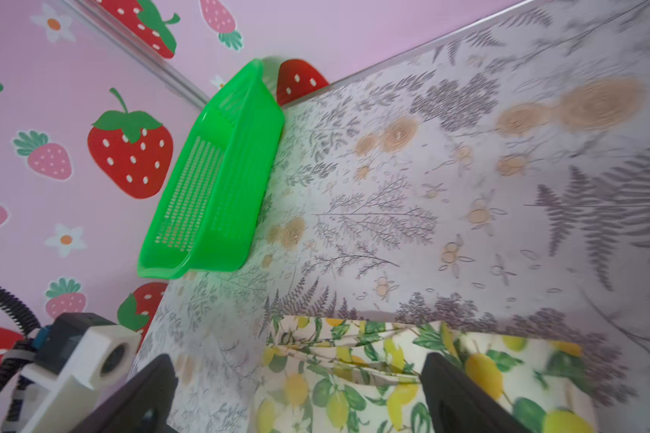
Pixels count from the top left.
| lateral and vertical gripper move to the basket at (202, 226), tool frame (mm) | 124 left and 60 down |
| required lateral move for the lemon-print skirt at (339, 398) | right |
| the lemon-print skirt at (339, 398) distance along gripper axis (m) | 0.06 |
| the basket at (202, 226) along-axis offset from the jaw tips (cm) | 23 |
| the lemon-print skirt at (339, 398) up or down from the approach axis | down |
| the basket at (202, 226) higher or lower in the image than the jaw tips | higher |
